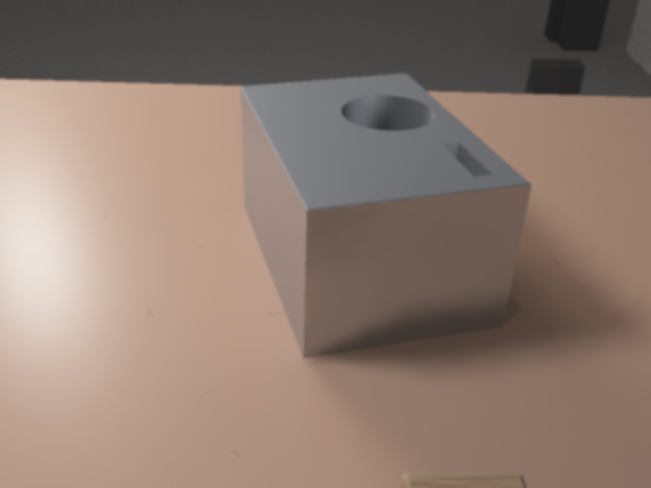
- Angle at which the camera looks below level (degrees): 32
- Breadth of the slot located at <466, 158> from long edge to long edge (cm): 0.7
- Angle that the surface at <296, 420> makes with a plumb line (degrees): 90
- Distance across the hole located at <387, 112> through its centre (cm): 3.8
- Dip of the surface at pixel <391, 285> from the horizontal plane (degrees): 90
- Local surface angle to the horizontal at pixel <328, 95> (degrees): 0
